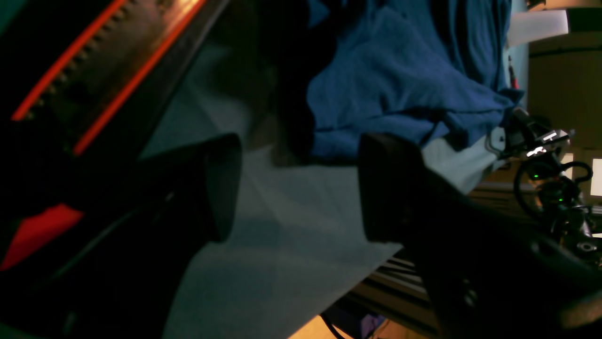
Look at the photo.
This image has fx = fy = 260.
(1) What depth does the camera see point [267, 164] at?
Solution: 13.3 centimetres
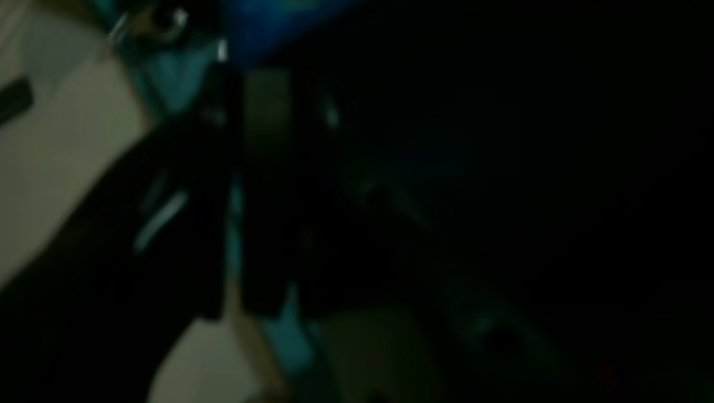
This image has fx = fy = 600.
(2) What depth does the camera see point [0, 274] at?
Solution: 45.3 centimetres
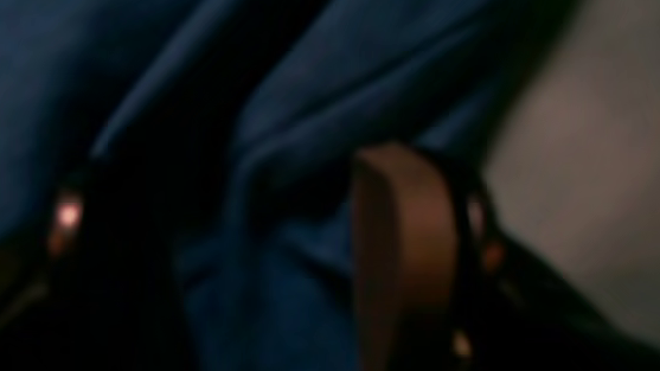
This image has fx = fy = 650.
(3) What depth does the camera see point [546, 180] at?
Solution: 12.2 centimetres
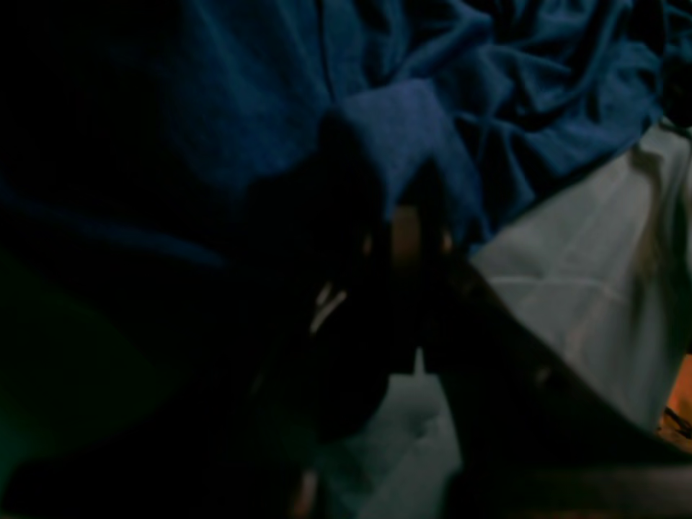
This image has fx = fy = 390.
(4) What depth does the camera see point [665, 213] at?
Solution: 28.7 centimetres
